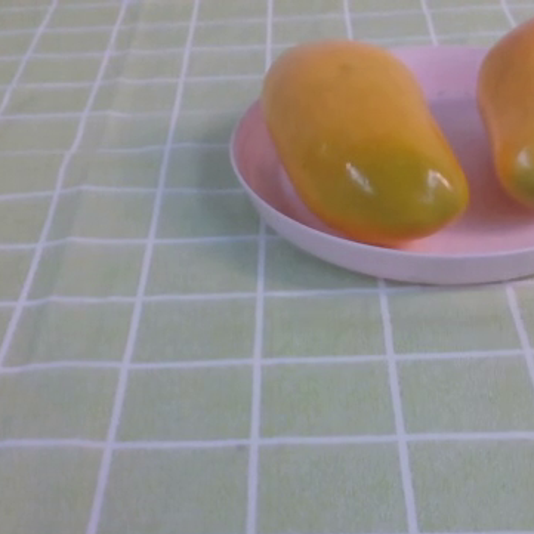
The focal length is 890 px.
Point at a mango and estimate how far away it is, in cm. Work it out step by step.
Location: (361, 147)
Edges: (289, 177), (428, 106)
Apparent span = √((428 − 289)² + (177 − 106)²) = 156 px
Physical span ≈ 6.2 cm
Distance = focal length × physical span ÷ apparent span = 890 × 6.2 ÷ 156 = 35.4 cm
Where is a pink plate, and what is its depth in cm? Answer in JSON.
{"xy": [503, 240], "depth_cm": 36.8}
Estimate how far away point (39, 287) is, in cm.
36.7
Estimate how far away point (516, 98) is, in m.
0.365
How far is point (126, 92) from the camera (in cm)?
50.3
